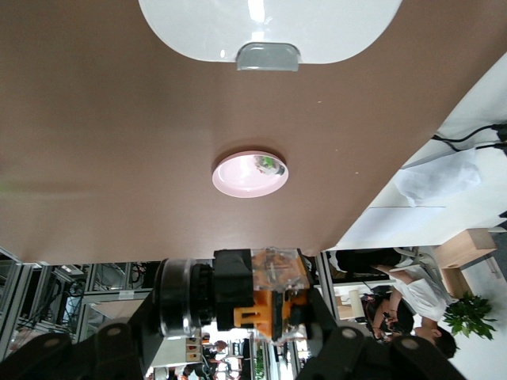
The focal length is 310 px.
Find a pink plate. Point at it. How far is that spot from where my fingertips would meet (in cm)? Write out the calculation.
Where the fingertips would meet: pixel (236, 309), depth: about 16.4 cm
Pink plate: pixel (247, 174), depth: about 73.3 cm
Forward = object depth - fingertip depth = 73.3 - 16.4 = 56.9 cm
Right of the fingertips: about -1.0 cm
Down from the fingertips: about -10.7 cm
Total distance = sqrt(forward^2 + right^2 + down^2) = sqrt(56.9^2 + (-1.0)^2 + (-10.7)^2) = 57.9 cm
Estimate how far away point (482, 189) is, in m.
0.951
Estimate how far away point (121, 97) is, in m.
0.520
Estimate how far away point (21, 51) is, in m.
0.436
